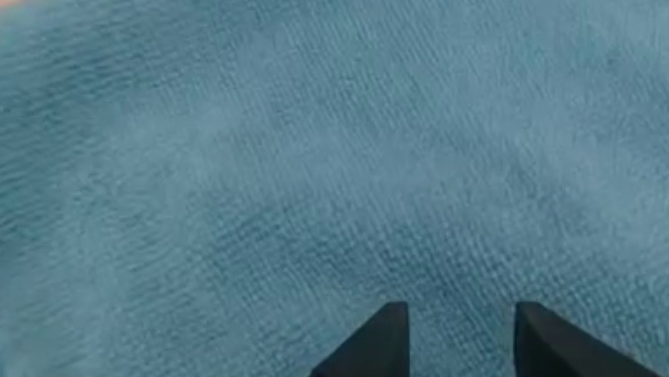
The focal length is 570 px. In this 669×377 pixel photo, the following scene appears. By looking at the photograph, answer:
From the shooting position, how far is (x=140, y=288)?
0.441 feet

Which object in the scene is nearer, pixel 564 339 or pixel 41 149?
pixel 564 339

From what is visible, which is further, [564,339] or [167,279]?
[167,279]

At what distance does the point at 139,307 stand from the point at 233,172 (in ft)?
0.12

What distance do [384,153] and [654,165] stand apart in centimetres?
6.4

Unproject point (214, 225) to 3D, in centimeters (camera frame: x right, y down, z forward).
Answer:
(-2.7, 0.9, 13.5)

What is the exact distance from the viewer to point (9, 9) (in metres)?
0.16

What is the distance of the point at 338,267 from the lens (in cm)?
12.9

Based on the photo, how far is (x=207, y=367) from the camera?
0.418ft

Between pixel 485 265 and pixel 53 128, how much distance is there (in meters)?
0.11

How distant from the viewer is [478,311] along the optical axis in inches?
4.80

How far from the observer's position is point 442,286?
0.12m

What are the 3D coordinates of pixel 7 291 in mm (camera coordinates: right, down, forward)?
(-75, 24, 140)

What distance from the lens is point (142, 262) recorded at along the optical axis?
0.447 feet

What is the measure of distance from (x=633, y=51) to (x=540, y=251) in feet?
0.19

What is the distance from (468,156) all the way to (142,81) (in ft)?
0.27

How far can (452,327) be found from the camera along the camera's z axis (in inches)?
4.79

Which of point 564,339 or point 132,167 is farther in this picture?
point 132,167

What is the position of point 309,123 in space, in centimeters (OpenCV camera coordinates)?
(-0.6, -1.5, 14.1)

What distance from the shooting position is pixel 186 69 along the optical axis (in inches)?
5.92

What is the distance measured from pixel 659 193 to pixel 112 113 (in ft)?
0.44
